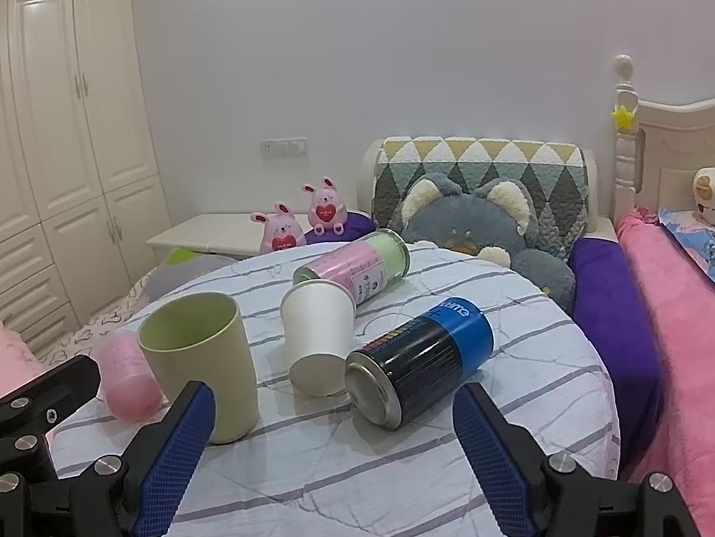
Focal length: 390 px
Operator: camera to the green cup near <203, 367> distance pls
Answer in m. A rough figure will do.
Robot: 0.23 meters.
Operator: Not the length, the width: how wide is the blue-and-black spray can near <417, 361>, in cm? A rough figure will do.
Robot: 6 centimeters.
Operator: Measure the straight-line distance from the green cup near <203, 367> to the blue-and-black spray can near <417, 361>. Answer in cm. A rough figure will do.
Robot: 14 centimeters.
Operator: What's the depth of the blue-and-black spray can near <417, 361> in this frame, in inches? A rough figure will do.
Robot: 10 inches.
